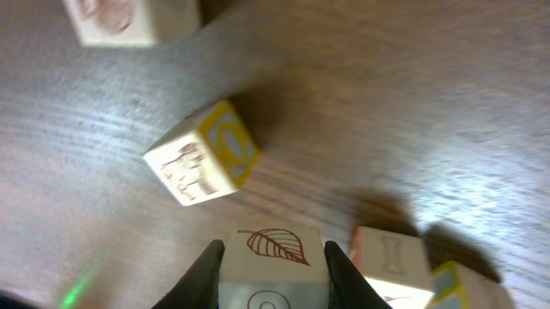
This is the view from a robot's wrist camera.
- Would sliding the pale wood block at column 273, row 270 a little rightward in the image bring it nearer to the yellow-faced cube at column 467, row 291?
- Yes.
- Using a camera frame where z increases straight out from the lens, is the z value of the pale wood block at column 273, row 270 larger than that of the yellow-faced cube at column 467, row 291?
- No.
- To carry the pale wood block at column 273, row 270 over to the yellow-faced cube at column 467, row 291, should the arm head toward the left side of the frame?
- No.
